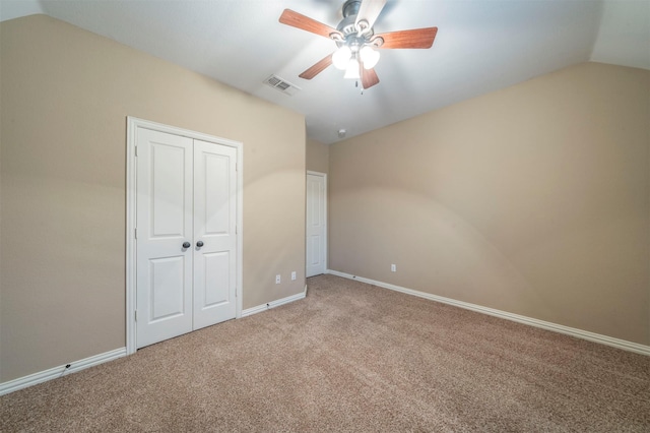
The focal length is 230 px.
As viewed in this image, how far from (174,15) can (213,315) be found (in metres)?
2.80

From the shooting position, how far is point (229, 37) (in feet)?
6.41

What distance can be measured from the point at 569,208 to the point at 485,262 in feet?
3.26

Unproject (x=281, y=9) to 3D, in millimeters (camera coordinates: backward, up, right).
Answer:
(-1708, 1553, -324)

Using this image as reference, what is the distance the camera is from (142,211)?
6.98ft

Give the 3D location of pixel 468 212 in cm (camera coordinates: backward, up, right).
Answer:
(-306, 5, 194)

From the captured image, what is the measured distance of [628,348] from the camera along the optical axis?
211cm

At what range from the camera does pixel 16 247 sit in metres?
1.62

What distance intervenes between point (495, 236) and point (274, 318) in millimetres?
2927

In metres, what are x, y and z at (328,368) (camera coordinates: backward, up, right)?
(-1.88, -1.25, 0.03)

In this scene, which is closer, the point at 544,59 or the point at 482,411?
the point at 482,411

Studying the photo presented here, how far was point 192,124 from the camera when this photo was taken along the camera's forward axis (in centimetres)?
241

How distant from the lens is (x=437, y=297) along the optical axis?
335cm

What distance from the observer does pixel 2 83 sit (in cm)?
158

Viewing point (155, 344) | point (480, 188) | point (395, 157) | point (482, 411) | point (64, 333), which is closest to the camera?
point (482, 411)

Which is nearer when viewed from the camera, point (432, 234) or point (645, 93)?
point (645, 93)

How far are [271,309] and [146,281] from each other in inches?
57.0

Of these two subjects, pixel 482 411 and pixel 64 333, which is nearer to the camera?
pixel 482 411

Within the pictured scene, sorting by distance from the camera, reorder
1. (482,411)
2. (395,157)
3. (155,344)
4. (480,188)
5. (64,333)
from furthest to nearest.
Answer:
(395,157)
(480,188)
(155,344)
(64,333)
(482,411)

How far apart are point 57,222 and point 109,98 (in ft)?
3.63

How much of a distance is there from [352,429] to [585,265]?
279cm

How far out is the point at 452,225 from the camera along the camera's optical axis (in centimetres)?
320

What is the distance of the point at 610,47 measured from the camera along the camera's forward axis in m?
1.99
